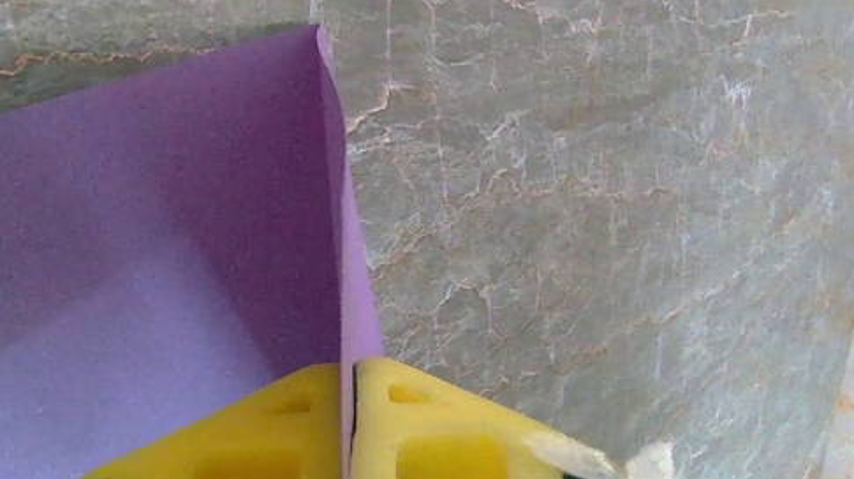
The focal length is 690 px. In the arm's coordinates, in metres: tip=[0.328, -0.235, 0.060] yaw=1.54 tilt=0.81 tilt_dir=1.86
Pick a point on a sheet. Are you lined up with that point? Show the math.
Sheet: pixel (69, 279)
Going straight down, the gripper lands at: (196, 297)
Error right in the image ≈ -0.021 m
Error up in the image ≈ 0.010 m
Image right, in the arm's axes = (cos(yaw), sin(yaw)) = (cos(1.54), sin(1.54)) = (0.031, 1.000)
Image up, in the arm's axes = (-sin(yaw), cos(yaw)) = (-1.000, 0.031)
Move = error right × image right + error up × image up = -0.021 × (0.031, 1.000) + 0.010 × (-1.000, 0.031) = (-0.011, -0.021) m
Target = tip + move = (0.328, -0.235) + (-0.011, -0.021) = (0.317, -0.256) m
Distance to move = √((-0.011)² + (-0.021)²) = 0.024 m
Lined up (within 0.02 m)? 0.024 ≥ 0.02, so no
